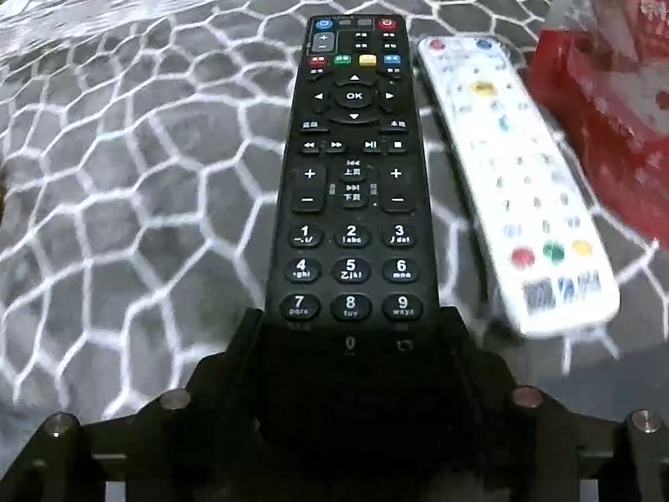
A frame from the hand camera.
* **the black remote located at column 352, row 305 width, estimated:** 4.8 cm.
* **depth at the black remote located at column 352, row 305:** 11.3 cm.
